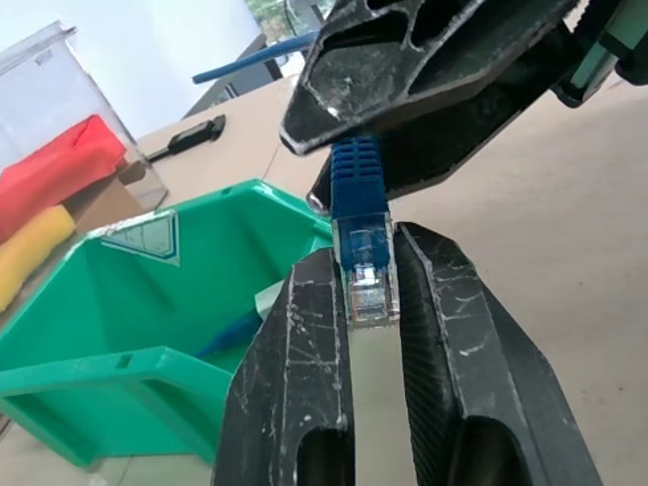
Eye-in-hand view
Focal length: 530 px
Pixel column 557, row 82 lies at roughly 0.118 metres from the camera.
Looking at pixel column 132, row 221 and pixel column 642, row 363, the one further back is pixel column 132, row 221.
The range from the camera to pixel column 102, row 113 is 0.470 metres.
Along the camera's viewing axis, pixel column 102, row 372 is 0.197 metres out.
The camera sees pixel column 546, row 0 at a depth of 0.073 metres.
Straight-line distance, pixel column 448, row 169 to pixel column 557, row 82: 0.031 metres.
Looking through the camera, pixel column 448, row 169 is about 0.123 metres away.
